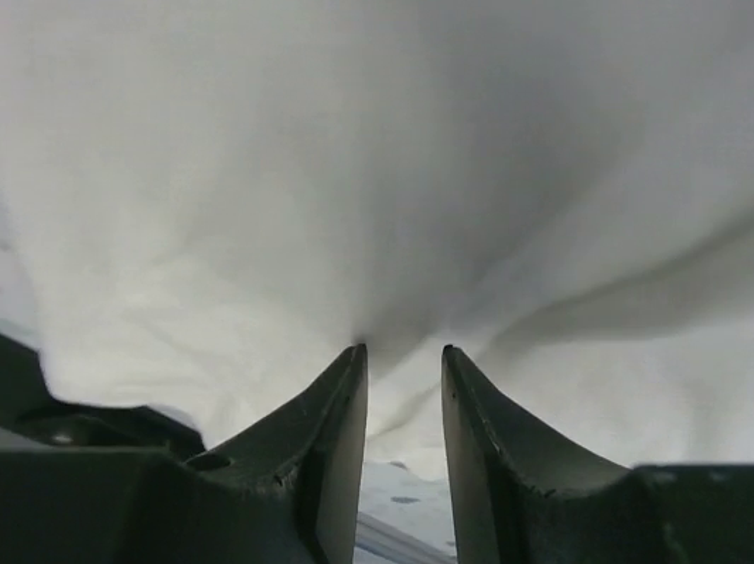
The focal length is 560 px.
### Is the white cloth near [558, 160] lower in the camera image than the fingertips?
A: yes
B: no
B

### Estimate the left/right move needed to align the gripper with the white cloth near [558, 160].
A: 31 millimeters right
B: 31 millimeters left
A

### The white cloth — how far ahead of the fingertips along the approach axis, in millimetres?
8 millimeters

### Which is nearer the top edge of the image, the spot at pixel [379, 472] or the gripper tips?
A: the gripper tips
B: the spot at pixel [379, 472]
A

